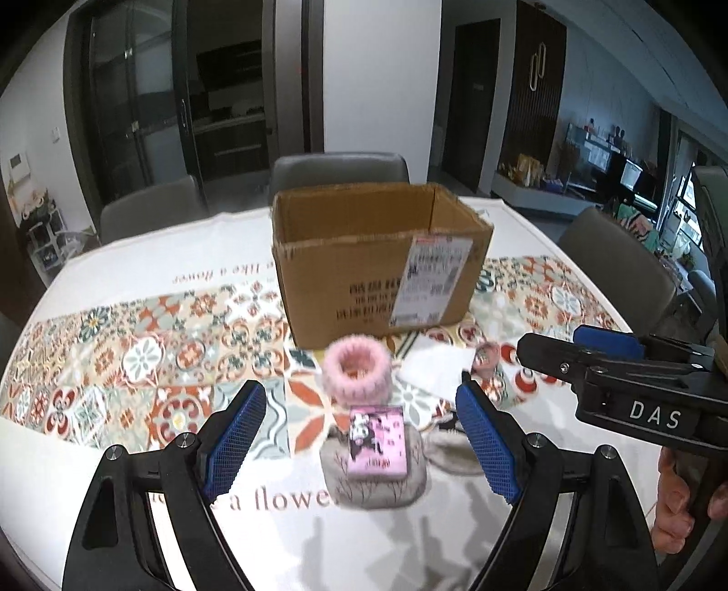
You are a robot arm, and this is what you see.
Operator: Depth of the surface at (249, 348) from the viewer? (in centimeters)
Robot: Approx. 34cm
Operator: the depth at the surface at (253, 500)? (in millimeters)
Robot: Approx. 209mm
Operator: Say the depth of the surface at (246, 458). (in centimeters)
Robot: Approx. 24cm
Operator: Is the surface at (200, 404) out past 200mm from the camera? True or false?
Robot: True
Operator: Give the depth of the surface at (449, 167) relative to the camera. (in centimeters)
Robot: Approx. 312cm
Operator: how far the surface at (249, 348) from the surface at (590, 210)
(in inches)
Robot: Approx. 33in
